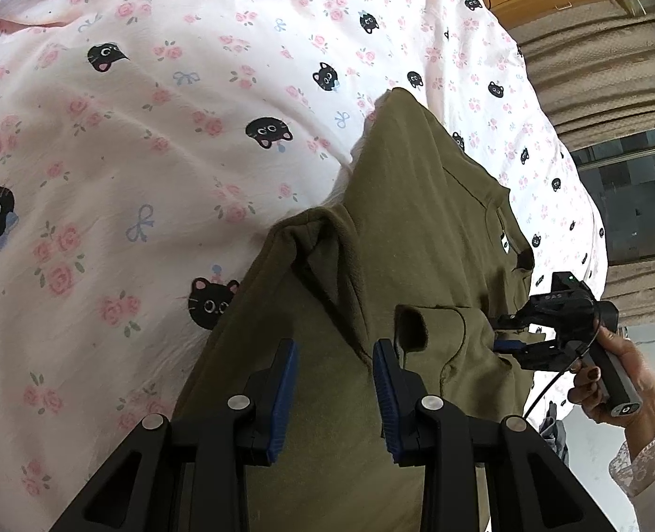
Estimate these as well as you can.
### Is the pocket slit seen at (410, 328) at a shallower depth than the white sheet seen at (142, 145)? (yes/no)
No

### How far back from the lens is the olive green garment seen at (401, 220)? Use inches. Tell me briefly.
Maybe 9.7 inches.

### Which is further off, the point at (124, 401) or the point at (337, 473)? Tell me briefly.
the point at (337, 473)

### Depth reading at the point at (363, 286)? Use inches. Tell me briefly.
About 7.2 inches.

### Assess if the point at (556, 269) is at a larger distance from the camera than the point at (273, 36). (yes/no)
Yes

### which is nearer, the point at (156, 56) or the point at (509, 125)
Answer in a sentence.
It's the point at (156, 56).

